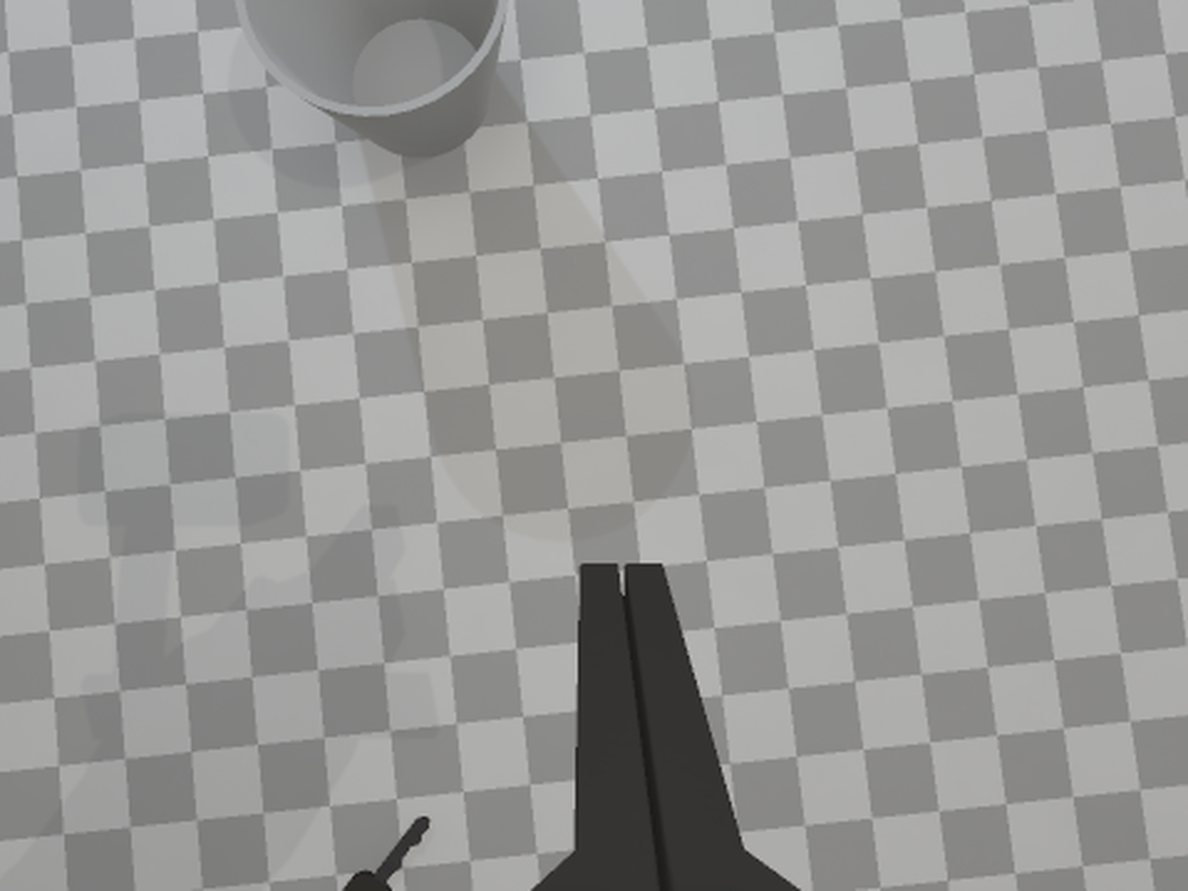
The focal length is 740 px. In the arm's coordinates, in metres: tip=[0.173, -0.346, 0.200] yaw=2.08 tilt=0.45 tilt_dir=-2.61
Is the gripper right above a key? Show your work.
Key: pixel (375, 887)
Spot straight below the gripper: (581, 475)
Gap right in the picture ≈ -0.086 m
Gap up in the picture ≈ -0.168 m
Picture right, in the arm's axes = (cos(yaw), sin(yaw)) = (cos(2.08), sin(2.08)) = (-0.487, 0.873)
Picture up, in the arm's axes = (-sin(yaw), cos(yaw)) = (-0.873, -0.487)
Move = gap right × picture right + gap up × picture up = -0.086 × (-0.487, 0.873) + (-0.168) × (-0.873, -0.487) = (0.189, 0.007) m
Goal = tip + move = (0.173, -0.346) + (0.189, 0.007) = (0.362, -0.339) m
Distance to move = √(0.189² + 0.007²) = 0.189 m
Lined up (within 0.02 m)? 0.189 ≥ 0.02, so no
